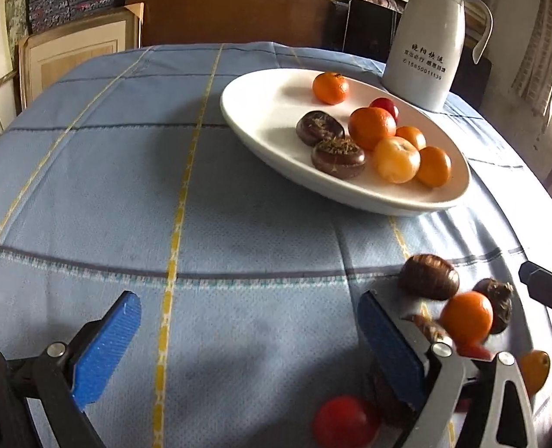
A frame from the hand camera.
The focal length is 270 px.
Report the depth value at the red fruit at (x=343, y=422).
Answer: Approx. 8.9 centimeters
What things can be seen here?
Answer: There is a white dish, a white jug with dark writing, orange, red and dark brown round items, a blue cloth and a black gripper with blue pads.
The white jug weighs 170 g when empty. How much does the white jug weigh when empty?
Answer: The white jug weighs 170 g when empty.
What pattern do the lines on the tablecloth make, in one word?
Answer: Checked
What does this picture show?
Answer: A gripper with blue pads is held over a cloth-covered table, with small round items lying on the cloth and in a white dish.
